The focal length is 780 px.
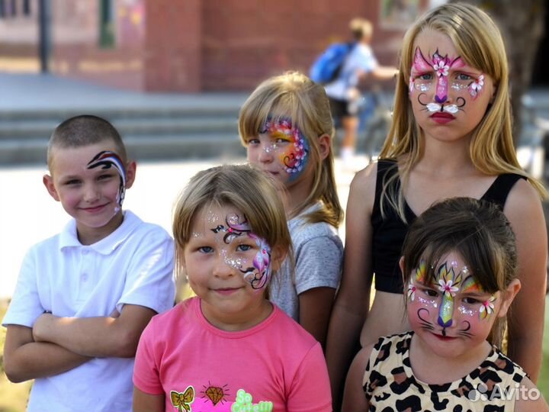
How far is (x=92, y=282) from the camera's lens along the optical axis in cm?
273

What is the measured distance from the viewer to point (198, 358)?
2336 millimetres

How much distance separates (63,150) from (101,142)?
0.44 ft

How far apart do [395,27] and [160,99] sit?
5642 millimetres

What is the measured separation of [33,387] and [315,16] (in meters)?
13.6

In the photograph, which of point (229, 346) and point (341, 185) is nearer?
point (229, 346)

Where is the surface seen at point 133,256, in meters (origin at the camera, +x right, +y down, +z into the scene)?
(-0.50, 0.18, 2.73)

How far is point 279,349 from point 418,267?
0.48 metres

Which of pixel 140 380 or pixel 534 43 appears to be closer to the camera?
pixel 140 380

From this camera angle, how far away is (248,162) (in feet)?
9.46

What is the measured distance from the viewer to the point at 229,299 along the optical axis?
230cm

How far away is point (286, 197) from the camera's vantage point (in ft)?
9.30

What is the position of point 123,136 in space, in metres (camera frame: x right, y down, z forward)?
(-2.32, -1.07, 11.91)

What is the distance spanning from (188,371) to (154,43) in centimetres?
1249

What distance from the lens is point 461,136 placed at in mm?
2584

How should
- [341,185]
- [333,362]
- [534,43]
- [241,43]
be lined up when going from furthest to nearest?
1. [241,43]
2. [341,185]
3. [534,43]
4. [333,362]

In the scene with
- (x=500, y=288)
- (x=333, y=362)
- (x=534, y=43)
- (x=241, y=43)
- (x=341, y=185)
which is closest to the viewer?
(x=500, y=288)

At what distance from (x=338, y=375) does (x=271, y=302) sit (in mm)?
395

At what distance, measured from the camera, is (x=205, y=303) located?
2418 millimetres

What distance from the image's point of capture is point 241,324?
238cm

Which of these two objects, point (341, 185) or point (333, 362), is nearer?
point (333, 362)

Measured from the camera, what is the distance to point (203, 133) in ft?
41.2

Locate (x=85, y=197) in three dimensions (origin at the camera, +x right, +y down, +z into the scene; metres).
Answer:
(-0.67, -0.03, 2.73)
